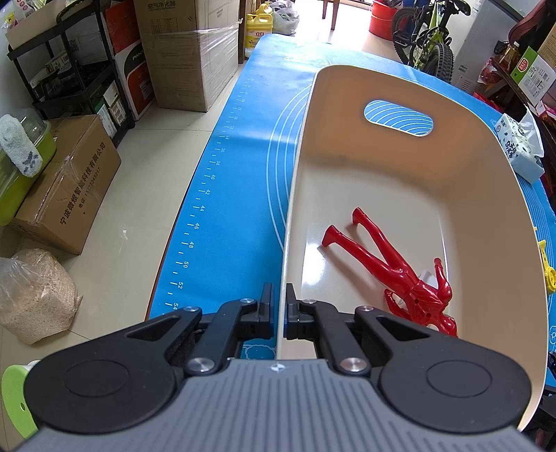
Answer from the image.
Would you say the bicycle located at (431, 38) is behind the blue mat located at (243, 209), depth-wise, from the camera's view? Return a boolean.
True
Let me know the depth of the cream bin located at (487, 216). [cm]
19.7cm.
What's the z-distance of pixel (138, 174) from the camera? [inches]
31.3in.
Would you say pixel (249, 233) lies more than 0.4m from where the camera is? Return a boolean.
False
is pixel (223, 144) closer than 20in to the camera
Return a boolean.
True
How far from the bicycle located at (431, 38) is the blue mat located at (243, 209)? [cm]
102.6cm.
